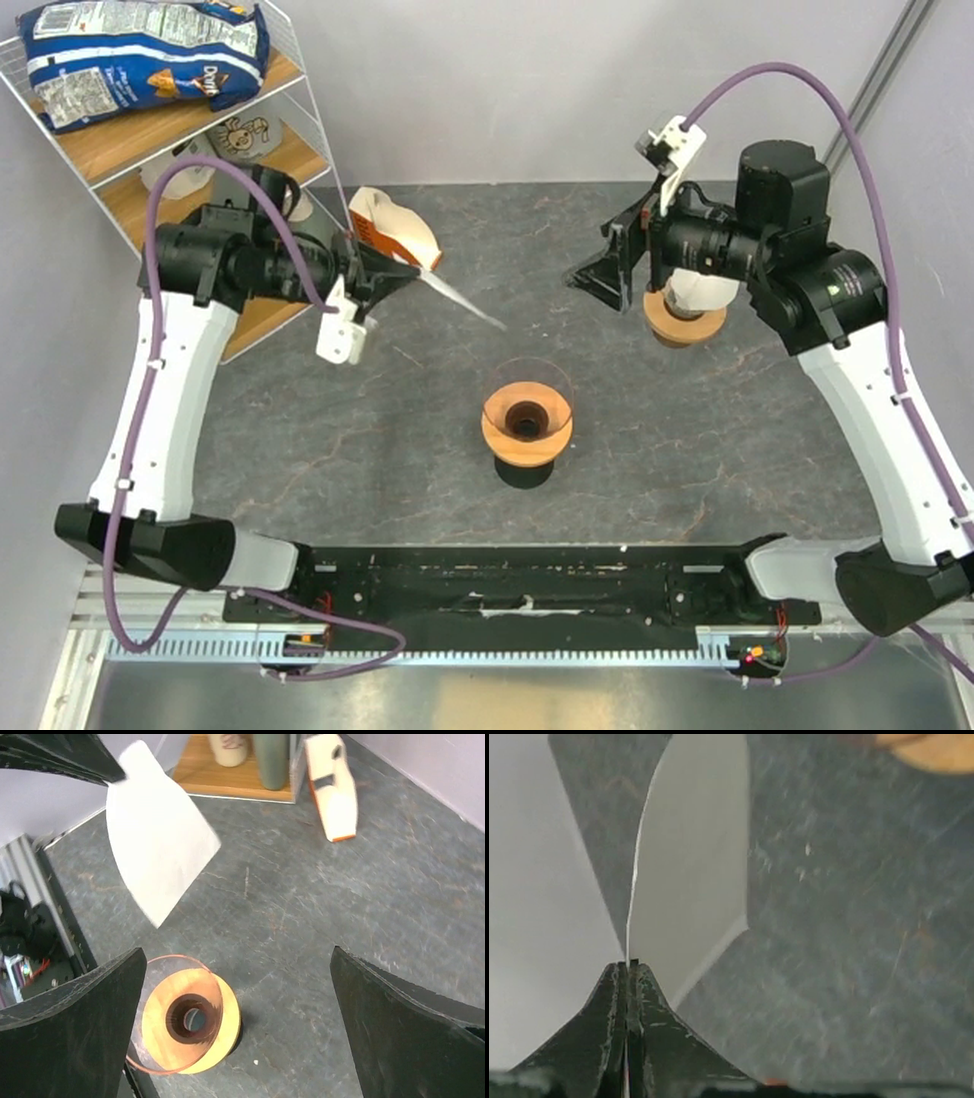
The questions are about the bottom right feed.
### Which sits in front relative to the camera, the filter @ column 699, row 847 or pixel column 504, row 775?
the filter @ column 699, row 847

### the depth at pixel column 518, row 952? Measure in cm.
69.2 centimeters

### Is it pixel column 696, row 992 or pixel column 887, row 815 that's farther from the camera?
pixel column 696, row 992

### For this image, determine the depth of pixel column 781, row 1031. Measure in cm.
58.4 centimeters

